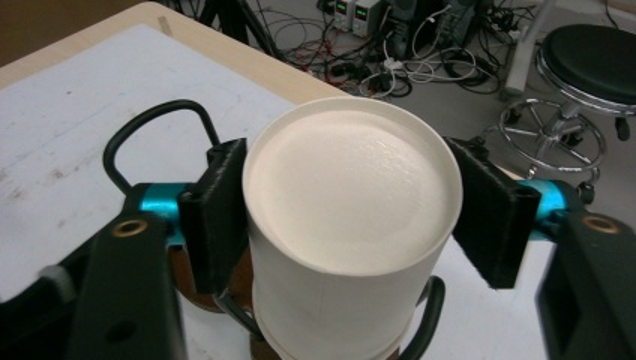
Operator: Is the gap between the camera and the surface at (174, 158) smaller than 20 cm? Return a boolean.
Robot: False
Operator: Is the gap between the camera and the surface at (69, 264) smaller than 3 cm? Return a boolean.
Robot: False
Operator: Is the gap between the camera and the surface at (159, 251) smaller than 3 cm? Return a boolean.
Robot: False
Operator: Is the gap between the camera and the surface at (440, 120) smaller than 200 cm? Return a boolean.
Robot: True
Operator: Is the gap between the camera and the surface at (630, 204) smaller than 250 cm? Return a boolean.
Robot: True
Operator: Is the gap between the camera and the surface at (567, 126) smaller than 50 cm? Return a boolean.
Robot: False
